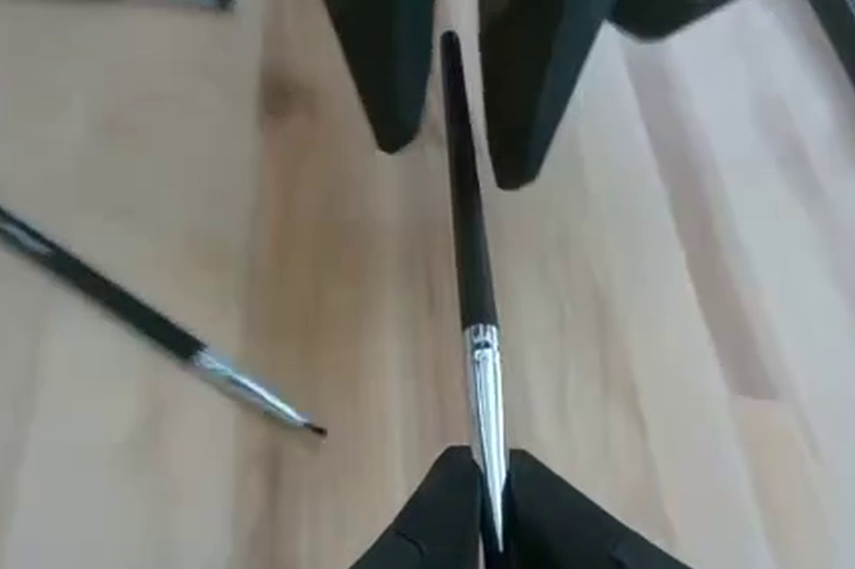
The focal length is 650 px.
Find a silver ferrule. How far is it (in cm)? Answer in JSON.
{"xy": [208, 364], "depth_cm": 15.6}
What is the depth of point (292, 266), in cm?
17.9
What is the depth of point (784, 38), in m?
0.42
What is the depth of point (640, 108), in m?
0.30
